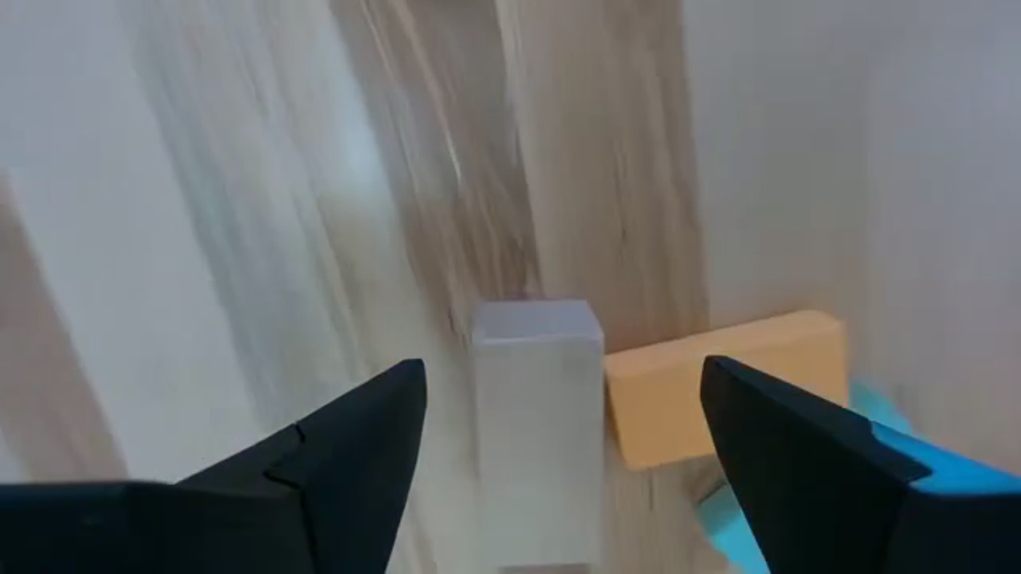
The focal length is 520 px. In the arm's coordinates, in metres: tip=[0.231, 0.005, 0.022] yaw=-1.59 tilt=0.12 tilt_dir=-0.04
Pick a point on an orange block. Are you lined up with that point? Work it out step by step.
Orange block: pixel (666, 401)
Spot straight below the gripper: (559, 365)
Gap right in the image ≈ 0.029 m
Gap up in the image ≈ -0.015 m
Image right, in the arm's axes = (cos(yaw), sin(yaw)) = (cos(-1.59), sin(-1.59)) = (-0.019, -1.000)
Image up, in the arm's axes = (-sin(yaw), cos(yaw)) = (1.000, -0.019)
Move = gap right * image right + gap up * image up = 0.029 * (-0.019, -1.000) + (-0.015) * (1.000, -0.019) = (-0.016, -0.029) m
Target = tip + move = (0.231, 0.005) + (-0.016, -0.029) = (0.215, -0.024) m
Length of the move = sqrt((-0.016)^2 + (-0.029)^2) = 0.033 m
Lined up (within 0.02 m)? 0.033 >= 0.02, so no
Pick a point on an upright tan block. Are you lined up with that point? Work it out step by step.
Upright tan block: pixel (536, 418)
Spot straight below the gripper: (559, 365)
Gap right in the image ≈ -0.006 m
Gap up in the image ≈ -0.014 m
Image right, in the arm's axes = (cos(yaw), sin(yaw)) = (cos(-1.59), sin(-1.59)) = (-0.019, -1.000)
Image up, in the arm's axes = (-sin(yaw), cos(yaw)) = (1.000, -0.019)
Move = gap right * image right + gap up * image up = -0.006 * (-0.019, -1.000) + (-0.014) * (1.000, -0.019) = (-0.014, 0.006) m
Target = tip + move = (0.231, 0.005) + (-0.014, 0.006) = (0.217, 0.011) m
Length of the move = sqrt((-0.014)^2 + 0.006^2) = 0.015 m
Lined up (within 0.02 m)? 0.015 < 0.02, so yes
